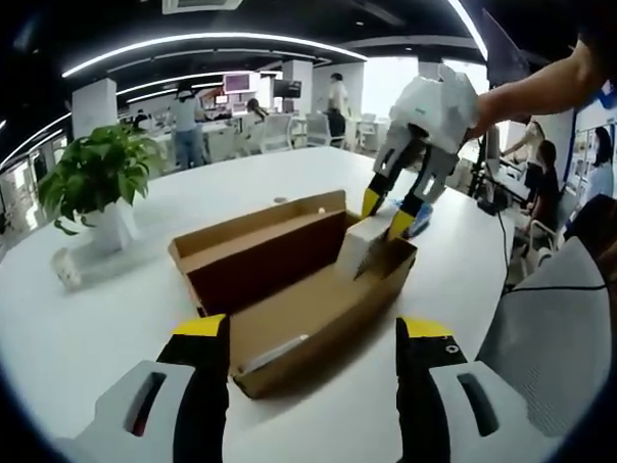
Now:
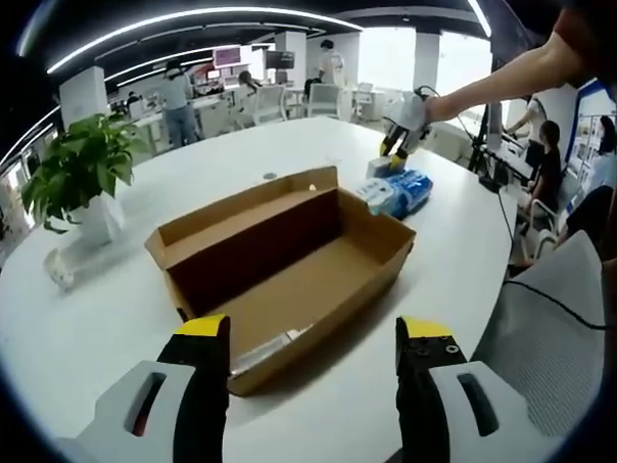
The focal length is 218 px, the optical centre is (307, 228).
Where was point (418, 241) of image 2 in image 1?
[419, 258]
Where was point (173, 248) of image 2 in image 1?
[188, 259]
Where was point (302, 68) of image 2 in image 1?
[308, 98]
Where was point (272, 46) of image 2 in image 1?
[279, 74]
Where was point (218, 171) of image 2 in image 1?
[228, 193]
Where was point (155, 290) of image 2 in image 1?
[166, 298]
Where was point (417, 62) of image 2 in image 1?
hidden
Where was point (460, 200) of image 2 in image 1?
[459, 223]
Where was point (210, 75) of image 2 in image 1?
[218, 100]
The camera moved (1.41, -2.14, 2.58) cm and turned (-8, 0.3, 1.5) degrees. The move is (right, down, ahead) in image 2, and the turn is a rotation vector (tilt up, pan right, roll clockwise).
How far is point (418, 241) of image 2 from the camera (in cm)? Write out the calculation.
In image 1: (419, 258)
Lens distortion: too large to triangulate
Depth: about 38.3 cm
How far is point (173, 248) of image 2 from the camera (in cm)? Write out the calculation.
In image 1: (188, 259)
Lens distortion: too large to triangulate
Depth: about 32.3 cm
